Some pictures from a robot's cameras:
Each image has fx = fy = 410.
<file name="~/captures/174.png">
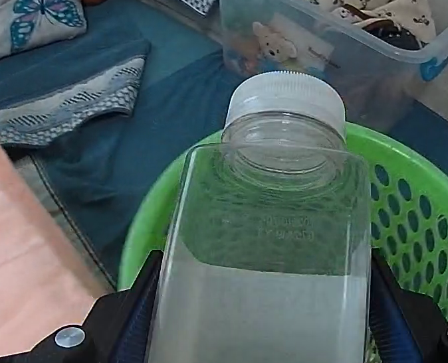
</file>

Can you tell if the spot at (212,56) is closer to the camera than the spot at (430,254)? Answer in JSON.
{"answer": false}
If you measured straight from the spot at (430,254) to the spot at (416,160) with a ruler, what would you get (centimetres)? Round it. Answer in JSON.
{"answer_cm": 9}
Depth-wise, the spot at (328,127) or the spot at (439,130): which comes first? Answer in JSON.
{"answer": "spot at (328,127)"}
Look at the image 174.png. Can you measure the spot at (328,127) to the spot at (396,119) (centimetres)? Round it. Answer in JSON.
{"answer_cm": 67}
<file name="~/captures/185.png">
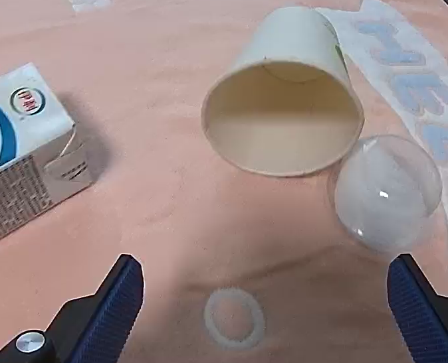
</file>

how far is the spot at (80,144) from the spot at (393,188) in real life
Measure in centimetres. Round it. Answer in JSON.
{"answer_cm": 16}
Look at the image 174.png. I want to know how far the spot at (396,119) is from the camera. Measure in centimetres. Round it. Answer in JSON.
{"answer_cm": 72}
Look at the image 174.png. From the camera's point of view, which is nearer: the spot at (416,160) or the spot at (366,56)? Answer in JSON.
{"answer": "spot at (416,160)"}
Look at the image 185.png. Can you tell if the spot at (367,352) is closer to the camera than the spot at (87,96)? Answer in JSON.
{"answer": true}
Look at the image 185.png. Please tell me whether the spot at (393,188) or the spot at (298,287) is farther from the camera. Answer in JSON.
{"answer": "spot at (393,188)"}
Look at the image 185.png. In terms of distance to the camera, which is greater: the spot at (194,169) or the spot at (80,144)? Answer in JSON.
{"answer": "spot at (194,169)"}
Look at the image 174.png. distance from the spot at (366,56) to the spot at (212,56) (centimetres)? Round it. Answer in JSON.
{"answer_cm": 41}
